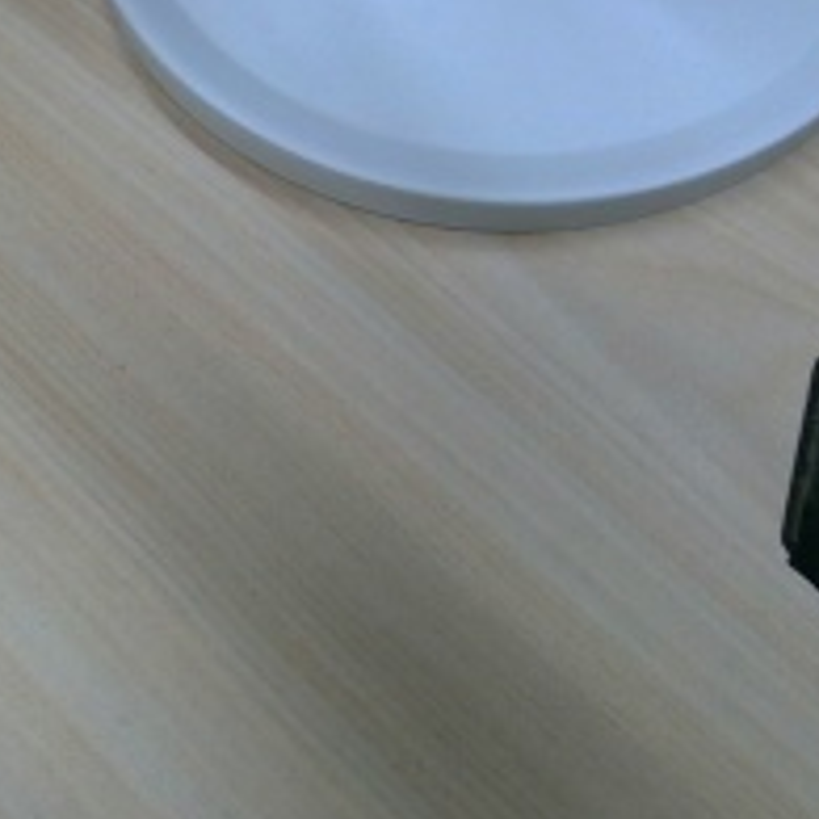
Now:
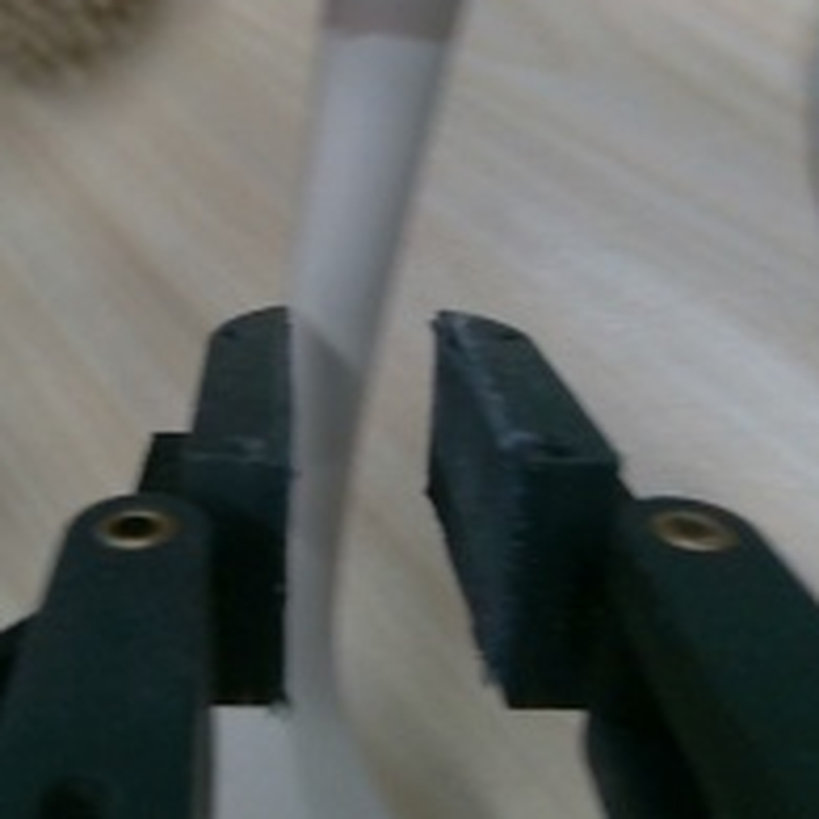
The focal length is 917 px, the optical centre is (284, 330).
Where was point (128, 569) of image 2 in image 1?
on the gripper
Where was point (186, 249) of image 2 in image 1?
out of view
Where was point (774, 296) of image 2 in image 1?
out of view
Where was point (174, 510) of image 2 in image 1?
on the gripper
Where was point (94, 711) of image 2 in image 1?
on the gripper
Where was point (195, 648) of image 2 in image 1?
on the gripper
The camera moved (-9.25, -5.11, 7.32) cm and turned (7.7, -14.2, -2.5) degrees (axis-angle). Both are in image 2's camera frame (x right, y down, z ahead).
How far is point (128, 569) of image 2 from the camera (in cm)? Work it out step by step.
Match in image 1: it moves with the camera, so can't triangulate
Depth by eye ≈ 6.6 cm
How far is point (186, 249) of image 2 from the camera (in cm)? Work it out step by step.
Match in image 1: out of view, so can't triangulate
Depth by eye ≈ 21.8 cm
